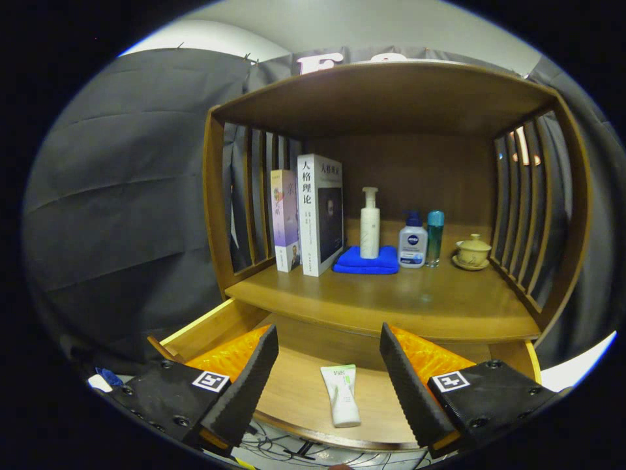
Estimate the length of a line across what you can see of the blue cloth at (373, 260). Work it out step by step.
Actual span ≈ 12.7 cm
Opposite edges: (337, 260), (397, 260)
Span in pixels = 397 - 337 = 60 px
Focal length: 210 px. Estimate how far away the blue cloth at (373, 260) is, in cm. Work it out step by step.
Distance from the camera = focal length · actual span / span in pixels = 210 · 12.7 / 60 = 44.5 cm
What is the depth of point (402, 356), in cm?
9.6
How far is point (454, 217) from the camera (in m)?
0.479
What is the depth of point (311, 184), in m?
0.379
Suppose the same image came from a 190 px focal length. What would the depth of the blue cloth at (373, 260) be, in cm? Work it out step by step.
Distance from the camera = focal length · actual span / span in pixels = 190 · 12.7 / 60 = 40.2 cm
